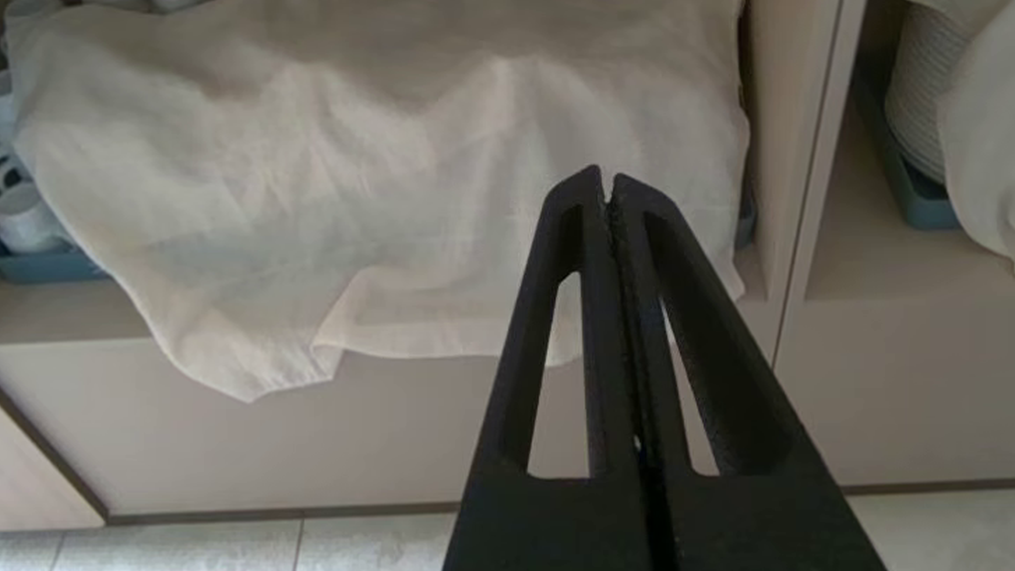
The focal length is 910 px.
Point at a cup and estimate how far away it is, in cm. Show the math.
Pixel: (28, 225)
Opposite edges: (9, 187), (41, 252)
Size in pixels = sqrt((41 - 9)^2 + (252 - 187)^2) = 72 px
Real size ≈ 7.4 cm
Depth = focal length * real size / size in pixels = 910 * 7.4 / 72 = 93.5 cm
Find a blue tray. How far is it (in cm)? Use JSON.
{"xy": [922, 197], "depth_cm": 89.8}
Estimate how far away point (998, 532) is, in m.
1.088
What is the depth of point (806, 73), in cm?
67.4
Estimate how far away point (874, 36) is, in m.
1.013
